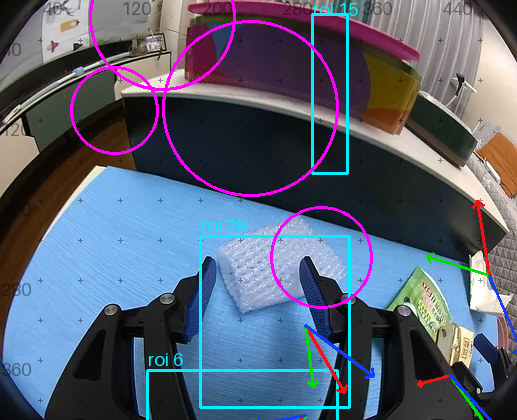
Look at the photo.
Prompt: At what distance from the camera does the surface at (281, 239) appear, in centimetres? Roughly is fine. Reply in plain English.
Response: 15 centimetres, roughly.

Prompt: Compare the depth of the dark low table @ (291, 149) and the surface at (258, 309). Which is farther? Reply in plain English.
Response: The dark low table @ (291, 149) is the more distant one.

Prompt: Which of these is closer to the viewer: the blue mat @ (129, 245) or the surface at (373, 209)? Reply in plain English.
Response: The blue mat @ (129, 245) is closer.

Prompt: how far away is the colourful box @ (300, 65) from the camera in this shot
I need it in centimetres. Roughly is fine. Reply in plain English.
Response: About 13 centimetres.

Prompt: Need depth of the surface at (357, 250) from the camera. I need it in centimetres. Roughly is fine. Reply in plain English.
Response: Close to 18 centimetres.

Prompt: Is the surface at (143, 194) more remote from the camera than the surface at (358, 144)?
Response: Yes.

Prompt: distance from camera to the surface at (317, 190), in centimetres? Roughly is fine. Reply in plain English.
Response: It's roughly 17 centimetres from the lens.

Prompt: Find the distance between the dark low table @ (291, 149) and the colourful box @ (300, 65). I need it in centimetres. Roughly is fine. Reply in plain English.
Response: Around 8 centimetres, point to point.

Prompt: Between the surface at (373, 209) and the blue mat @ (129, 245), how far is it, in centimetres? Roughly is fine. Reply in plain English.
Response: Best guess: 23 centimetres.

